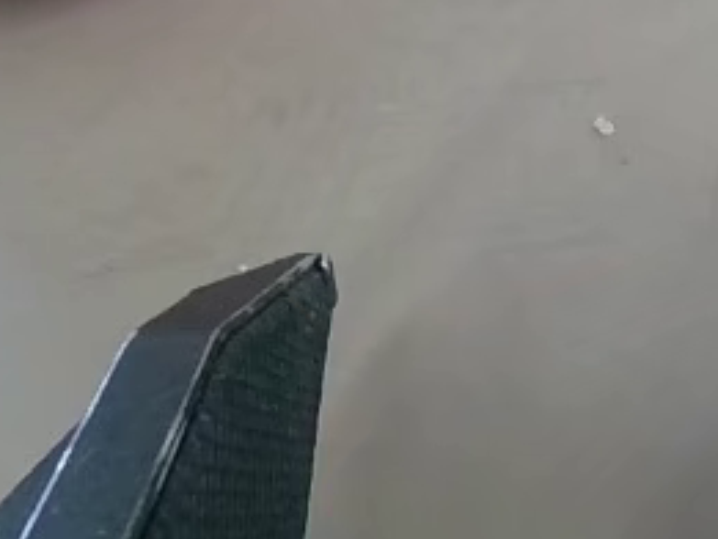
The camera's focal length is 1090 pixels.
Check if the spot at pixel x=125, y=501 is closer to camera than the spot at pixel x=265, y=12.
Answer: yes
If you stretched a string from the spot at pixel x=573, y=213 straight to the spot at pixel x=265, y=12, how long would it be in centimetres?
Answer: 6
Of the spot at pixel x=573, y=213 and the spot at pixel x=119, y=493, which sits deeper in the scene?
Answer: spot at pixel x=573, y=213
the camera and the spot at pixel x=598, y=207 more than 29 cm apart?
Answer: no
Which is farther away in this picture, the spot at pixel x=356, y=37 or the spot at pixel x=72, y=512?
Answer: spot at pixel x=356, y=37
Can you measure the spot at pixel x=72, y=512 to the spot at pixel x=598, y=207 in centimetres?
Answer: 8
